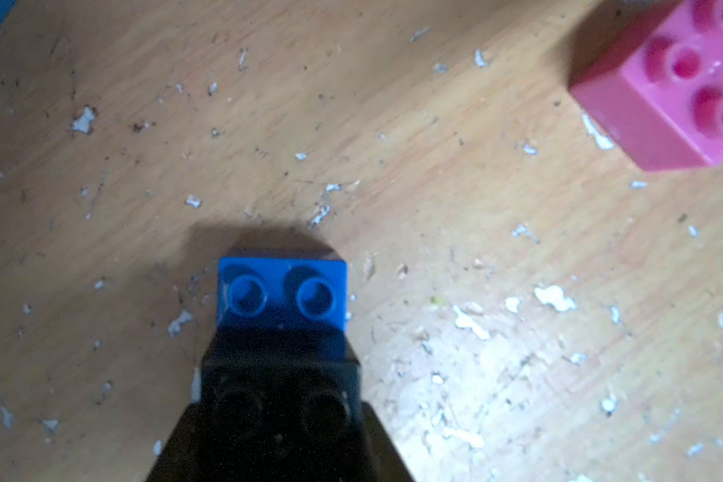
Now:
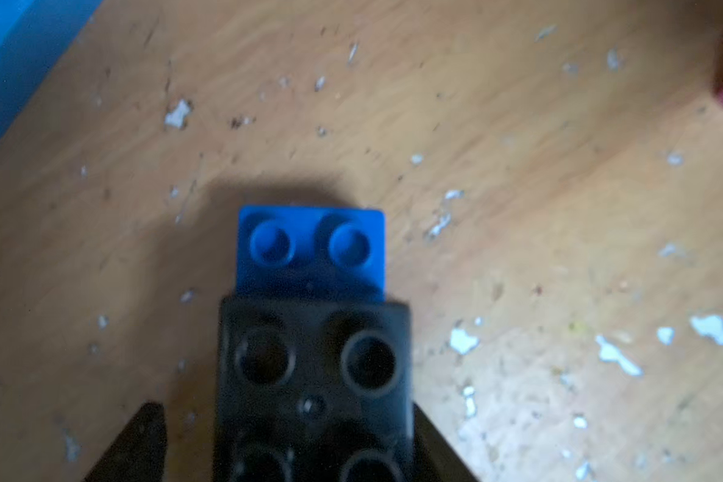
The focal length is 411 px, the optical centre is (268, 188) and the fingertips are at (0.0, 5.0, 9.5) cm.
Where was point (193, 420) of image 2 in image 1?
[110, 390]
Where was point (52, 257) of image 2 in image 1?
out of view
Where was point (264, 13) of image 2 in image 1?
[160, 21]
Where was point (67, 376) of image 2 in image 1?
out of view
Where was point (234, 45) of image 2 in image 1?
[133, 53]
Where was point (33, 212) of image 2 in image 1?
out of view
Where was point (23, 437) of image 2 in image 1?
out of view
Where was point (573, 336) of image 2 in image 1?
[433, 307]
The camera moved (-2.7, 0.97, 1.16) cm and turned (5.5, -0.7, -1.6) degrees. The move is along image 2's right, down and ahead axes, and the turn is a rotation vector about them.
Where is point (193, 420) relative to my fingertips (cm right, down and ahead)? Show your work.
Match in image 1: (110, 390)
Lens distortion: small
Without the rotation = (110, 390) rotated by (-5.5, 0.7, 1.6) degrees = (101, 436)
Disparity in x = 101 - 193 = -92 px
Pixels from centre = 101 - 268 = -167 px
Depth = (focal length * move right - pixels from centre * move ahead) / disparity = (411 * (-2.7) - (-167) * 1.16) / (-92) = (-1109.7 - (-193.72)) / (-92) = -915.98 / (-92) = 10.0 cm
Right of the camera ~ -1.8 cm
Down from the camera ~ 5.3 cm
From the fingertips = (right, down, depth) - fingertips = (-1.8, 5.3, 10.0) - (0.0, 5.0, 9.5) = (-1.8, 0.3, 0.5) cm
If I closed now, would that point be between the fingertips? yes
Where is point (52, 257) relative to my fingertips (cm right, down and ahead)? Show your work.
Match in image 1: out of view, so can't triangulate
Depth ~ 10.4 cm
Right of the camera = (x - centre x) * depth / focal length = (52 - 268) * 10.4 / 411 = -5.5 cm
Down from the camera = (y - centre y) * depth / focal length = (257 - 188) * 10.4 / 411 = 1.7 cm
From the fingertips = (right, down, depth) - fingertips = (-5.5, 1.7, 10.4) - (0.0, 5.0, 9.5) = (-5.5, -3.3, 0.9) cm
If I closed now, would that point be between the fingertips? no
